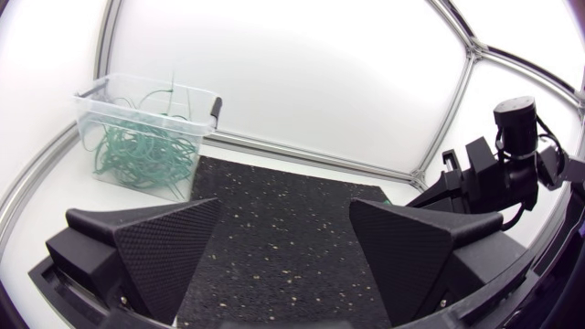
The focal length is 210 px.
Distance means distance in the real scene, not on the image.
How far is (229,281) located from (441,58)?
99.9 cm

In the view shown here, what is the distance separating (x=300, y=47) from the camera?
53.1cm

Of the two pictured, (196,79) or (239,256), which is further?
(196,79)

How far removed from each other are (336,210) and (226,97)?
0.43 metres

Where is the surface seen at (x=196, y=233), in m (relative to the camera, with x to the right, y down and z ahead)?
(-0.038, 0.036, 0.079)

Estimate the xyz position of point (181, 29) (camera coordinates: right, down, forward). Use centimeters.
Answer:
(-27.1, -31.6, 43.4)

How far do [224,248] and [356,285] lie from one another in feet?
0.79

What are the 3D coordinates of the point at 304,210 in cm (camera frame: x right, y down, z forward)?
(4.7, 13.7, 44.7)

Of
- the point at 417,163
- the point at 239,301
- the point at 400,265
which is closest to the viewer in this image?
the point at 400,265

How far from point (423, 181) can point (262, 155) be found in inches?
31.38

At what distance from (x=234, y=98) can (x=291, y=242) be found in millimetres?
411

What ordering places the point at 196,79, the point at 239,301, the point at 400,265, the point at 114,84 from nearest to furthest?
the point at 400,265
the point at 239,301
the point at 114,84
the point at 196,79

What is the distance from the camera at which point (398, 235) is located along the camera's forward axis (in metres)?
0.06

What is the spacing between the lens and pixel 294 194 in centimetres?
48.9

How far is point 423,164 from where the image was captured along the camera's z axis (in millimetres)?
851

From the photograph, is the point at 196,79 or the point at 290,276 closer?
the point at 290,276

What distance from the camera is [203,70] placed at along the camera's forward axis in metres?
0.51

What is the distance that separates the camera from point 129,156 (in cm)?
27.7

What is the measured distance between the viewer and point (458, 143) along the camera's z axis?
2.310ft

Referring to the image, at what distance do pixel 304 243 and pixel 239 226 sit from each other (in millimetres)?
127

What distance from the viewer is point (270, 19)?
0.47 m

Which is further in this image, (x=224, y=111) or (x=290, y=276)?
(x=224, y=111)

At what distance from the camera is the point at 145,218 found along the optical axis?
0.165 feet
